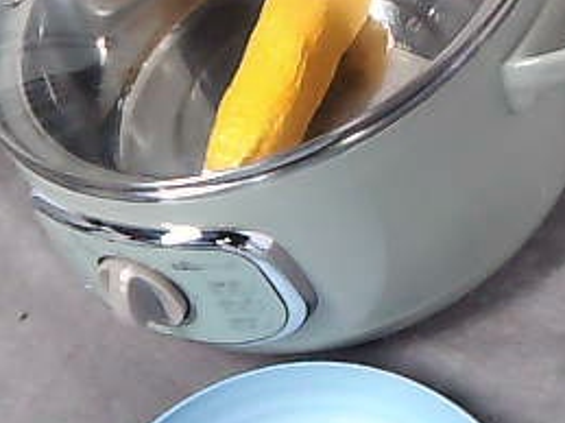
Question: The surface at (443, 393) — depth?
Answer: The picture puts the surface at (443, 393) at a depth of 0.404 metres.

Question: What is the distance between the camera and the surface at (171, 256)?
Answer: From the viewpoint of this photo, the surface at (171, 256) is 0.359 metres away.

Question: Kindly provide the distance between the surface at (443, 393) and the surface at (62, 201).
Answer: The surface at (443, 393) and the surface at (62, 201) sit about 0.173 metres from each other.

Question: Which is farther away in this picture, the surface at (62, 201) or the surface at (201, 153)?
Answer: Given the surface at (62, 201) and the surface at (201, 153), the farther one from the lens is the surface at (201, 153).

Question: Are the camera and the surface at (487, 382) separated by more than 0.93 metres?
Answer: No

Question: Find the real distance, not the image one, between the surface at (487, 382) and the surface at (358, 203).
Answer: The surface at (487, 382) and the surface at (358, 203) are 0.110 metres apart.

Question: How far off is the surface at (358, 203) from whoever took this picture?
Answer: The camera is separated from the surface at (358, 203) by 0.342 metres.

Question: how far is it the surface at (201, 153) to the surface at (171, 256)
Answer: The distance separating the surface at (201, 153) and the surface at (171, 256) is roughly 0.131 metres.

